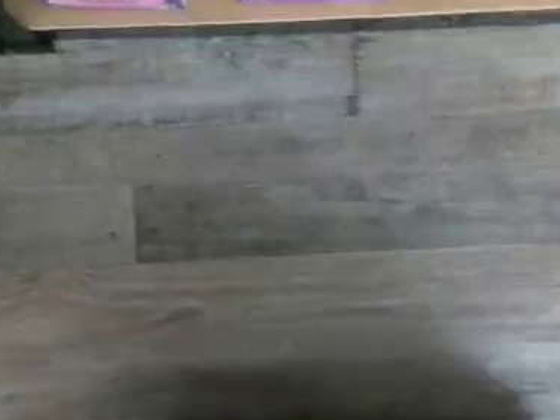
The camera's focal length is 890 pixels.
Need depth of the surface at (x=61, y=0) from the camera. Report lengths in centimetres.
~86.5 centimetres
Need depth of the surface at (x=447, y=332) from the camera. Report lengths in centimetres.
~92.2 centimetres
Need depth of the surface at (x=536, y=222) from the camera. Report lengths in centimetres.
~93.1 centimetres
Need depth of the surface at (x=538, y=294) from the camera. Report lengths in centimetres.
~92.3 centimetres
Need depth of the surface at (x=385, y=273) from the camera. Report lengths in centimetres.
~93.1 centimetres
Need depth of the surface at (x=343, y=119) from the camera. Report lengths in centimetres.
~95.1 centimetres
